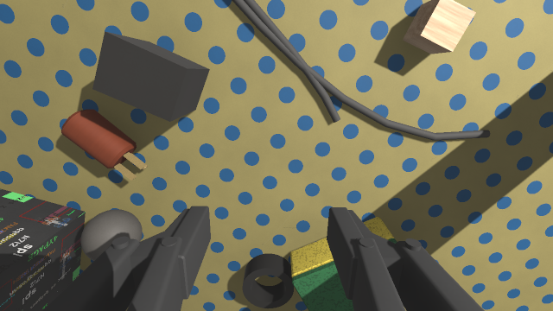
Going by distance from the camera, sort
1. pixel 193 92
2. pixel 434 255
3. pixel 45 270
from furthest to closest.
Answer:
pixel 434 255
pixel 45 270
pixel 193 92

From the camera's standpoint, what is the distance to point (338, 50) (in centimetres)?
18.6

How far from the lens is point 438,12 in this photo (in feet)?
0.512

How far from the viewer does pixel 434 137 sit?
0.655ft

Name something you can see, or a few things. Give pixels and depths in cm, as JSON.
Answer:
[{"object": "ball", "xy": [109, 231], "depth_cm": 19.4}, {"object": "cube", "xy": [439, 26], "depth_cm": 15.9}, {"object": "block", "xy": [149, 77], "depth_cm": 14.4}, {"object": "plug", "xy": [102, 141], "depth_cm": 18.2}]

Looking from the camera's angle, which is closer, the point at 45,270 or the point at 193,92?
the point at 193,92

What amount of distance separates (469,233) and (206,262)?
0.811ft

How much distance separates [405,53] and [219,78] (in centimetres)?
13.9

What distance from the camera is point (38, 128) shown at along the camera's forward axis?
0.205m

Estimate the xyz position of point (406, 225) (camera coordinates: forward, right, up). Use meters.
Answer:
(0.232, 0.118, -0.063)

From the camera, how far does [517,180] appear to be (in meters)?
0.217

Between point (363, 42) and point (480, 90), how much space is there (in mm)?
99

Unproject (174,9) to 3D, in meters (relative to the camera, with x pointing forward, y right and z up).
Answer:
(0.178, -0.072, 0.102)

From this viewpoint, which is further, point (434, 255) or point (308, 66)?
point (434, 255)

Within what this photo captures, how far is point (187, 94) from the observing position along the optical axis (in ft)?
0.538

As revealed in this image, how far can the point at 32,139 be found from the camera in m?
0.208

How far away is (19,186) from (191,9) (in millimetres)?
214

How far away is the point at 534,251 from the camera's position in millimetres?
240
